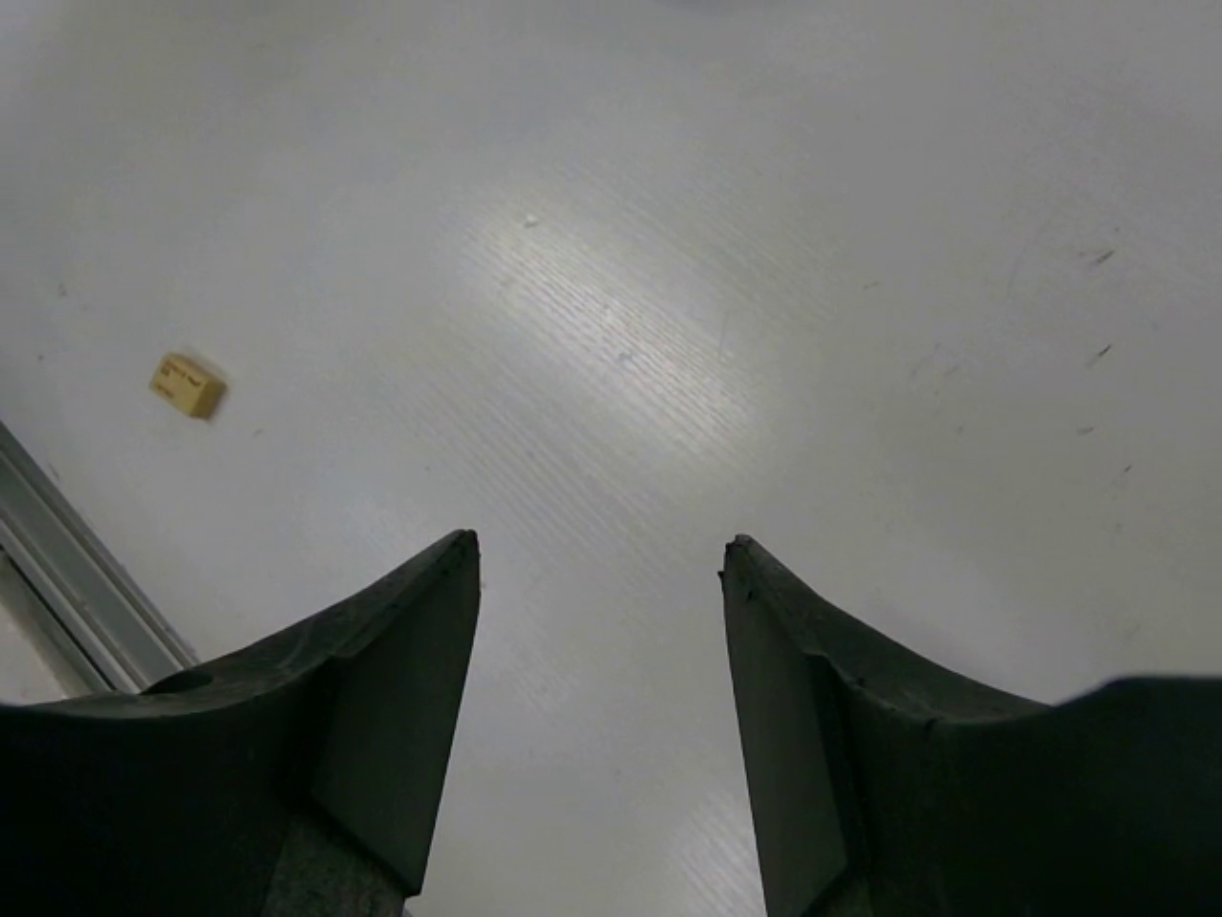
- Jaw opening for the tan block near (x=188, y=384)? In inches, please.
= 1.0
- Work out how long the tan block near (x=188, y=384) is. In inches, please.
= 1.5
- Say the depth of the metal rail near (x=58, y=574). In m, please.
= 0.409
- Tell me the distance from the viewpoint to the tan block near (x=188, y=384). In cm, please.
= 37.8
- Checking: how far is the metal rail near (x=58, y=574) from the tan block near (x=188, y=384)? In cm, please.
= 14.0
